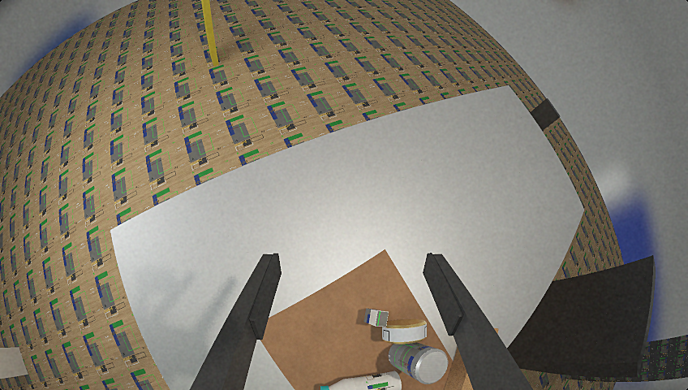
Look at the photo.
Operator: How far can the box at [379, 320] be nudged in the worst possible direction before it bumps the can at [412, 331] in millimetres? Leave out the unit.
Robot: 5
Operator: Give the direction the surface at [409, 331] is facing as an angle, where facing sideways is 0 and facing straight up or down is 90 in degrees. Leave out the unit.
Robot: 75
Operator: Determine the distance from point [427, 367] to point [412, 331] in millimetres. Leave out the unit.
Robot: 71
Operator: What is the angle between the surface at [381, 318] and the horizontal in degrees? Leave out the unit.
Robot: 0
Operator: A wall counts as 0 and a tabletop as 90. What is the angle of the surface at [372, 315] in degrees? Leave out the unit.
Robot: 1
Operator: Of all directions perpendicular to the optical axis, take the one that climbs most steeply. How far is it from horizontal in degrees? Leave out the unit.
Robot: 25
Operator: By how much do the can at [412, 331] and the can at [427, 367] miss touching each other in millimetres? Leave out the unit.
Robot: 8
